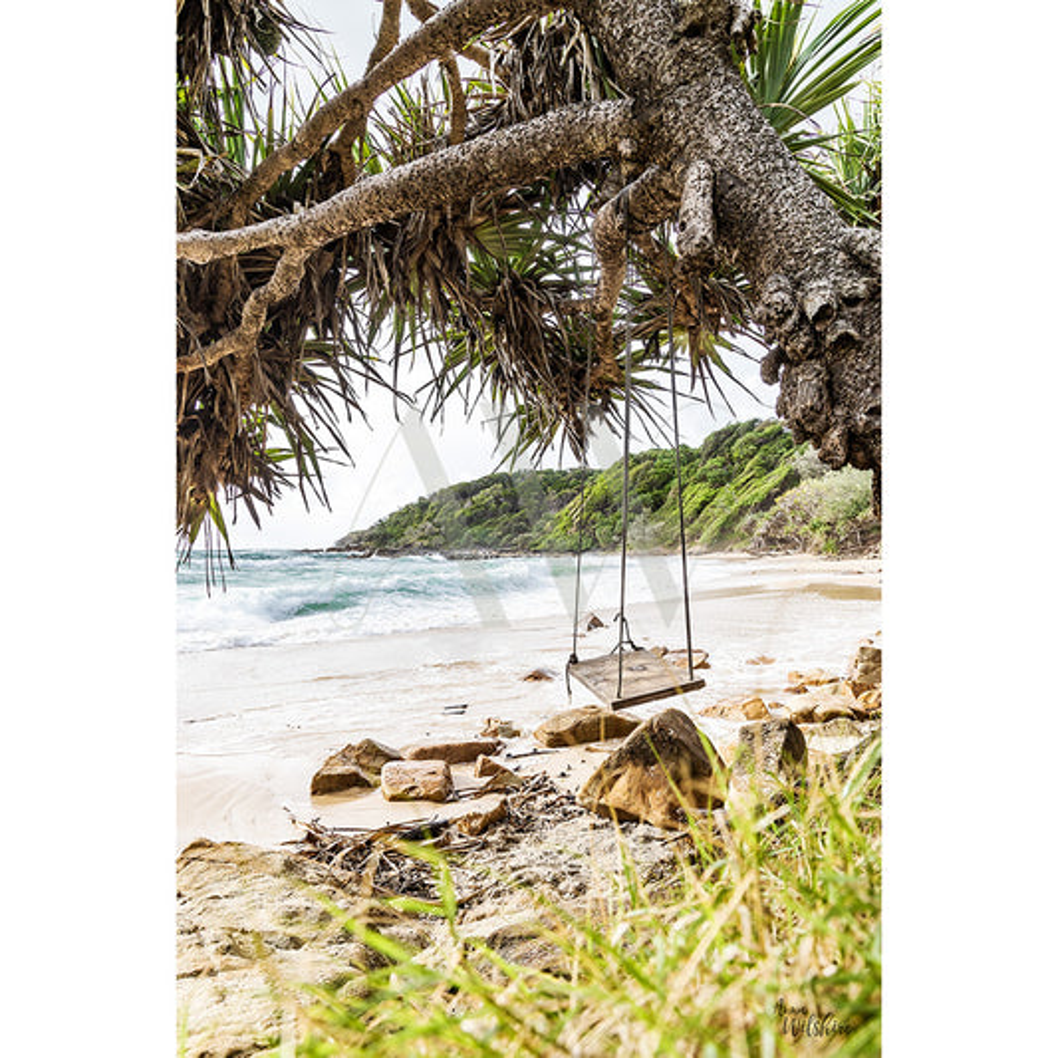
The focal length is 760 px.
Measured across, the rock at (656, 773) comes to 0.62 metres.
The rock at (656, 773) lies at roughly 3.26 metres from the camera.
